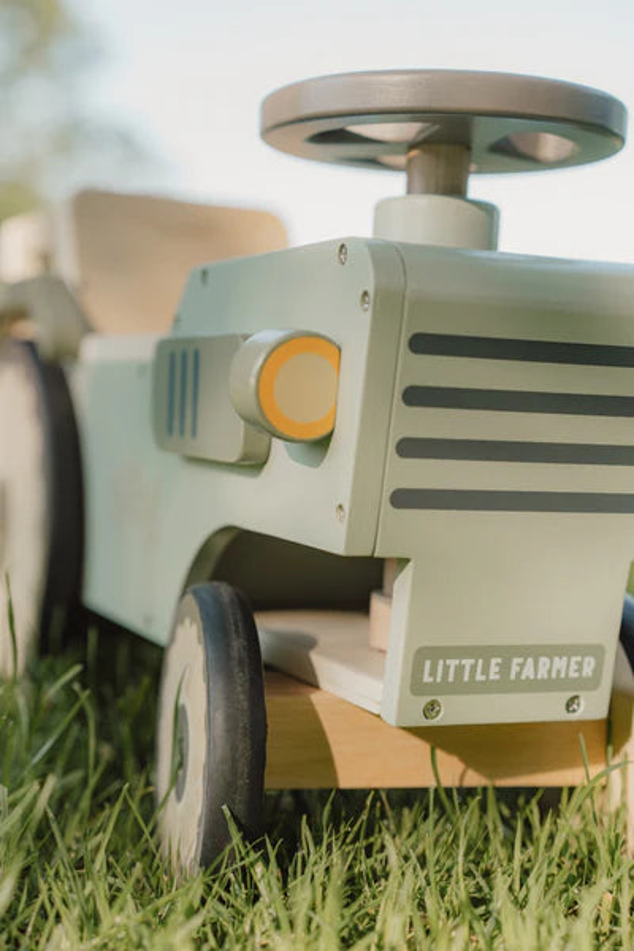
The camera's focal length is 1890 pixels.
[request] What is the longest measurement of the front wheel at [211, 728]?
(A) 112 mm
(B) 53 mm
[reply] A
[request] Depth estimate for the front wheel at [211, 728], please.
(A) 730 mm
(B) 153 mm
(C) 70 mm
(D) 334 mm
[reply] A
